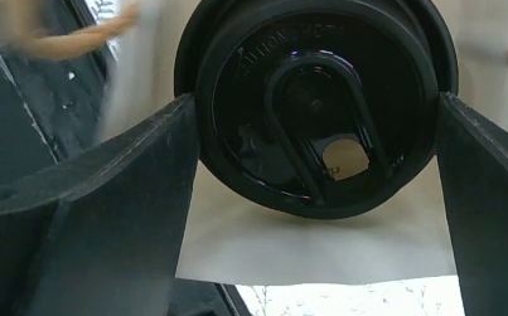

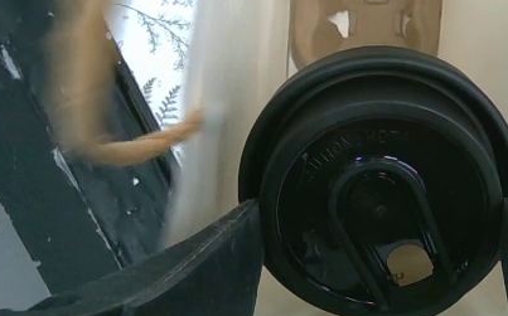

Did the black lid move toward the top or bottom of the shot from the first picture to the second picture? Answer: bottom
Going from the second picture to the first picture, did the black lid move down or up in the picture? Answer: up
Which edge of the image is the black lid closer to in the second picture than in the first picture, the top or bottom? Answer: bottom
